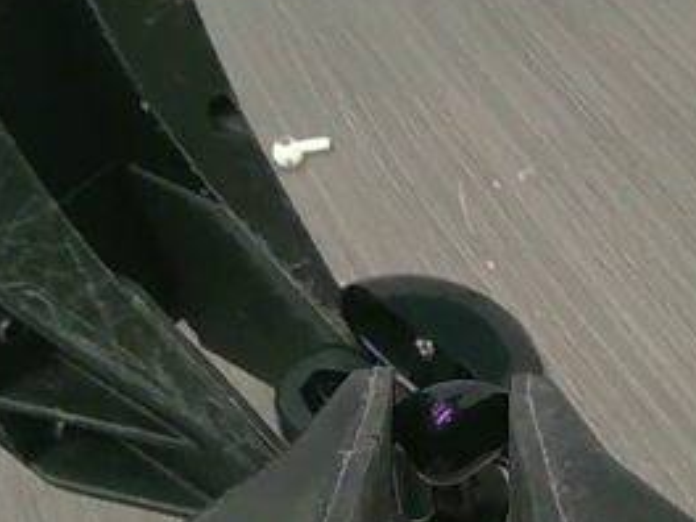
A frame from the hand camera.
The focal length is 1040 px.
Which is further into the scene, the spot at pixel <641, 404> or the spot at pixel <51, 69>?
The spot at pixel <641, 404>
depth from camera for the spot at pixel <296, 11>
64.9 centimetres
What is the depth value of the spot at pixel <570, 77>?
59.1 centimetres
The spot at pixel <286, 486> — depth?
10.2 centimetres
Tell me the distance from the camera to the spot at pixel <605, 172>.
54.0 centimetres
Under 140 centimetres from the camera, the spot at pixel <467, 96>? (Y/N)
Y
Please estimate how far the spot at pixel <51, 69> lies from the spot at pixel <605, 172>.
39.1 centimetres
